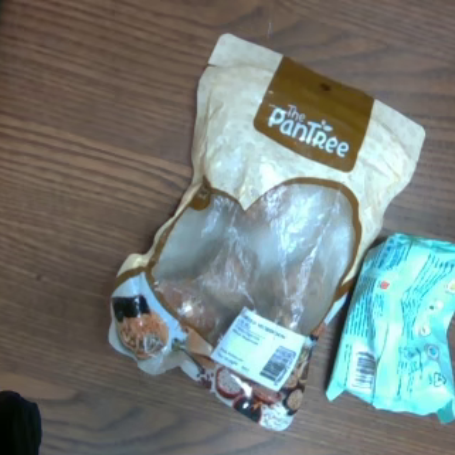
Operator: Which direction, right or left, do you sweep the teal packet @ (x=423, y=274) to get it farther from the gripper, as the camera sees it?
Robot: right
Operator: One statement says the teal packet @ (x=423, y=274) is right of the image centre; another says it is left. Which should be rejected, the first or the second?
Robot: the second
